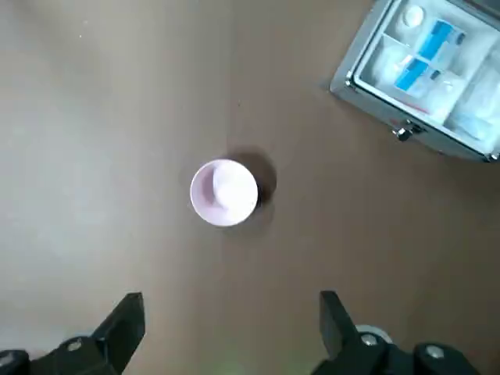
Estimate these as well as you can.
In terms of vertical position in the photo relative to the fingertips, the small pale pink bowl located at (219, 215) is further up.
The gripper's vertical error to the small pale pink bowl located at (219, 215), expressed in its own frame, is 4.3 centimetres down.
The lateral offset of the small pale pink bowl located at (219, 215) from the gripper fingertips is 5.1 centimetres left.
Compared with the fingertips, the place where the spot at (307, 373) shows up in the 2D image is lower.
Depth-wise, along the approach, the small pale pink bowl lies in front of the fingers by 41.2 centimetres.
